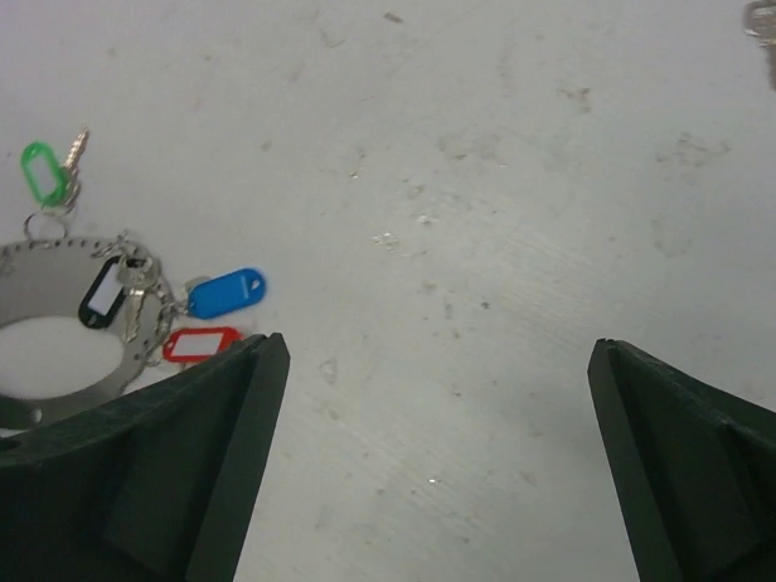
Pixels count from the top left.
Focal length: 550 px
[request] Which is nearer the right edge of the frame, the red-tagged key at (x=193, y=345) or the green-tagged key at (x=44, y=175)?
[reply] the red-tagged key
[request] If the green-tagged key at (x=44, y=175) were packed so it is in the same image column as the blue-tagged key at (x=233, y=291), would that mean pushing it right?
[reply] yes
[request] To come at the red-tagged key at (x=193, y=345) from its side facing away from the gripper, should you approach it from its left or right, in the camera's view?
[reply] left
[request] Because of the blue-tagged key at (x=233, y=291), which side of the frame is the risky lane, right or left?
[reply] left
